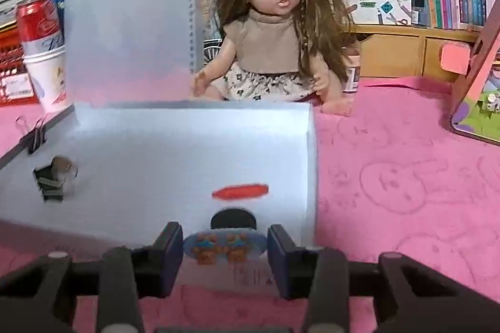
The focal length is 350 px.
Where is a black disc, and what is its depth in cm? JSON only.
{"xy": [233, 218], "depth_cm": 25.4}
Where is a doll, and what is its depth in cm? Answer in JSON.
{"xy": [275, 30], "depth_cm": 43.3}
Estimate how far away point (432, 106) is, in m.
0.427
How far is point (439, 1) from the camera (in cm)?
45.3
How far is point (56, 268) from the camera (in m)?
0.078
